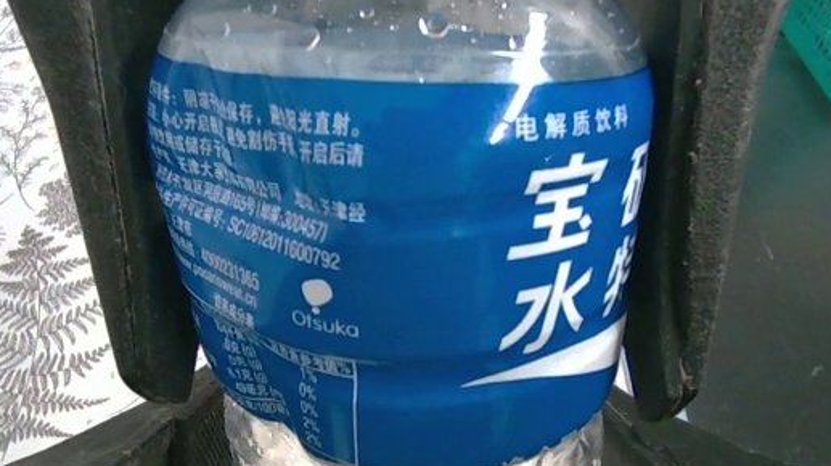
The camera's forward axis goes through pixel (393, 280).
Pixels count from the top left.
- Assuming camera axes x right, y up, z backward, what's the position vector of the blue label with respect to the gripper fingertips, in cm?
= [0.0, 2.1, 8.7]
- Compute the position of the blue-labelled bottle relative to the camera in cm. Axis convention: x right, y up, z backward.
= [0.1, 1.6, -5.8]
